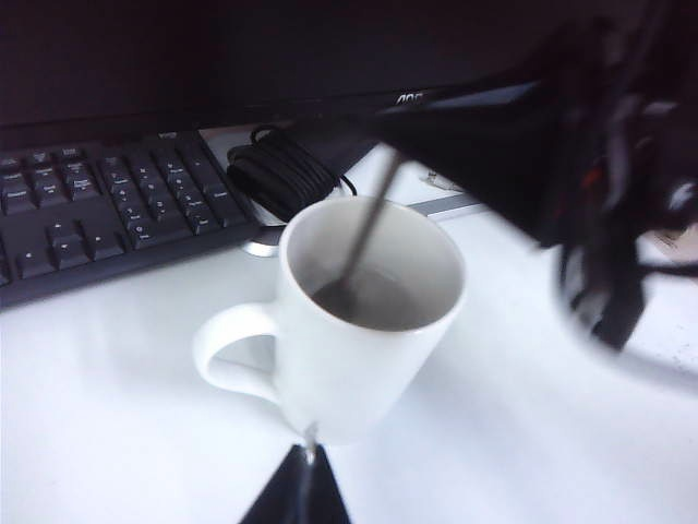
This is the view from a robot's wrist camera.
[request] If the end effector travels 2.7 inches straight along where it's pointed, does it stop short of the thin spoon at column 362, row 246? Yes or no?
[reply] yes
[request] How far forward along the tool axis does the white mug at column 360, row 329 sit relative to the gripper's fingertips?
[reply] Something like 3.3 inches.
[request] The gripper tips — how far from the black keyboard at column 104, row 213?
[reply] Looks like 11.4 inches.
